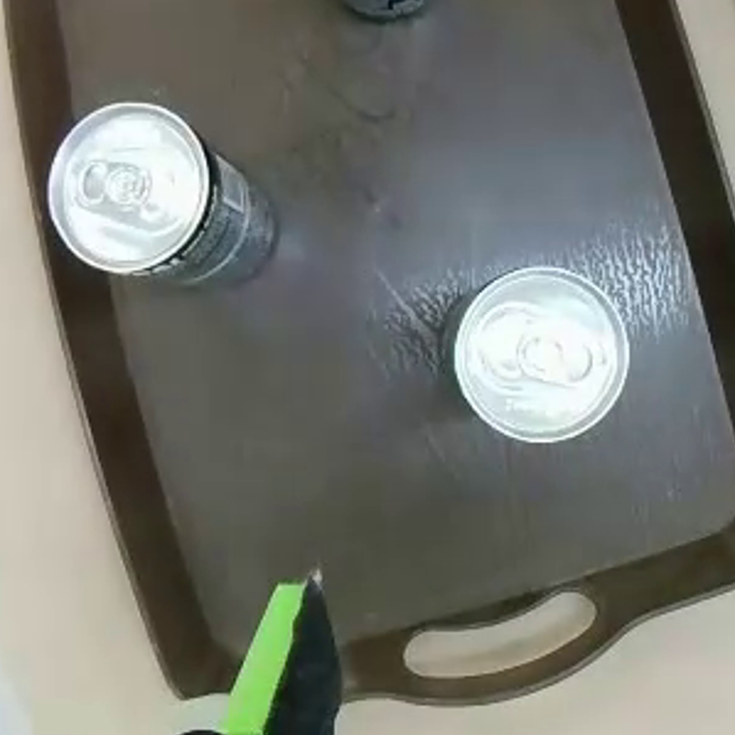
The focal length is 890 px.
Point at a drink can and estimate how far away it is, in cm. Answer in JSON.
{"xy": [539, 342], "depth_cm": 26.0}
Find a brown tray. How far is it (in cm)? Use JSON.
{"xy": [283, 428], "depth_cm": 36.9}
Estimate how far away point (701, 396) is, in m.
0.386
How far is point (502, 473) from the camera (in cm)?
37.8
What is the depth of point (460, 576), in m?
0.376
